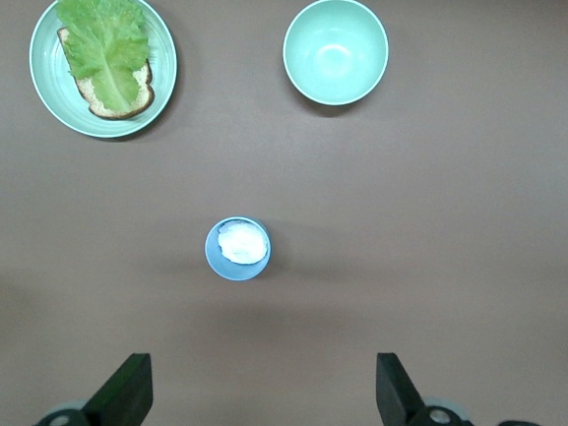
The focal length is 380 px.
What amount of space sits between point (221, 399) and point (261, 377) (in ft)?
0.242

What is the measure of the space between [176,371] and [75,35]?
0.505 metres

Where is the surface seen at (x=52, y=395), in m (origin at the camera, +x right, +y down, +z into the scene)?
(-0.367, 0.289, 0.601)

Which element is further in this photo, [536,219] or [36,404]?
[36,404]

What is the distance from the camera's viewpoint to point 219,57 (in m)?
0.543

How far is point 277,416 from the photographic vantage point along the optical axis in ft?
1.972

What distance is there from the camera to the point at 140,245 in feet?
1.882

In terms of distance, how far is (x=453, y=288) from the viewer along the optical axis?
575 millimetres

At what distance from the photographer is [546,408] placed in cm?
59.5

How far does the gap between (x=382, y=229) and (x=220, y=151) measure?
0.868 feet

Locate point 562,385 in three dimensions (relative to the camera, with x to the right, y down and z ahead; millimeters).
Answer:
(442, 273, 590)

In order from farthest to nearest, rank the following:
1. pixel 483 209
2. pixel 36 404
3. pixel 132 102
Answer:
pixel 36 404
pixel 483 209
pixel 132 102

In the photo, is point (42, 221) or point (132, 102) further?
point (42, 221)

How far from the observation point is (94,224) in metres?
0.571

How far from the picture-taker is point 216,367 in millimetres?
593

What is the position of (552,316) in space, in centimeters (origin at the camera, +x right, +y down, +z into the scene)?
(41.7, 16.0, 57.8)

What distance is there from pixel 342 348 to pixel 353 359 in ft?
0.085

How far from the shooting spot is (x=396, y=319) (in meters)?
0.581

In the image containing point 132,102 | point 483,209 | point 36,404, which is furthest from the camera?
point 36,404

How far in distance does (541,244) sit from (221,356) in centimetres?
51.8

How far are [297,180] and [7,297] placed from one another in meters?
0.479

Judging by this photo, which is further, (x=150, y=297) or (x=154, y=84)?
(x=150, y=297)

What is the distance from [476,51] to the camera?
1.763 feet
